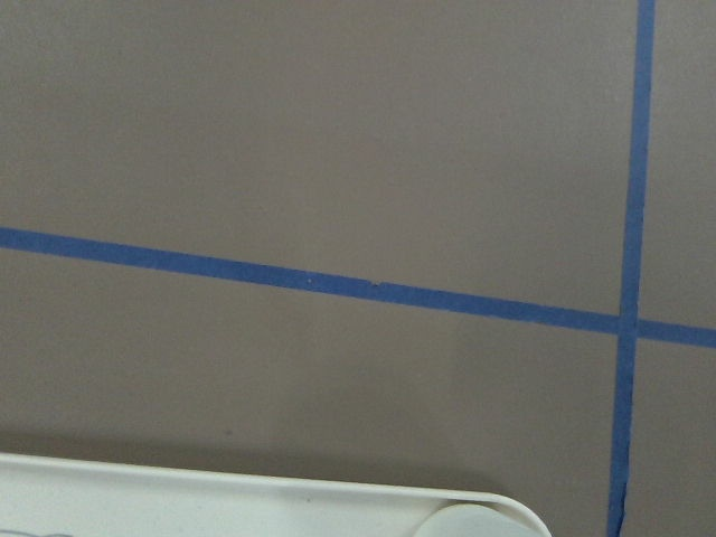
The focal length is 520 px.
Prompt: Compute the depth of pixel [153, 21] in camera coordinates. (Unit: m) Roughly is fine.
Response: Roughly 0.27 metres.

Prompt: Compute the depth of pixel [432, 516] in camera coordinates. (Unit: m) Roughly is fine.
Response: Roughly 0.25 metres.

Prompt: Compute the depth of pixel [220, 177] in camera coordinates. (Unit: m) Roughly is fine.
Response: Roughly 0.26 metres.

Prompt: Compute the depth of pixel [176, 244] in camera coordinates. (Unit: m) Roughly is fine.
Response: Roughly 0.26 metres.

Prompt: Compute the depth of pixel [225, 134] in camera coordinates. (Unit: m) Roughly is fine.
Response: Roughly 0.27 metres.

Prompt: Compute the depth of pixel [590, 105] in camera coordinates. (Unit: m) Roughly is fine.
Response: Roughly 0.29 metres.

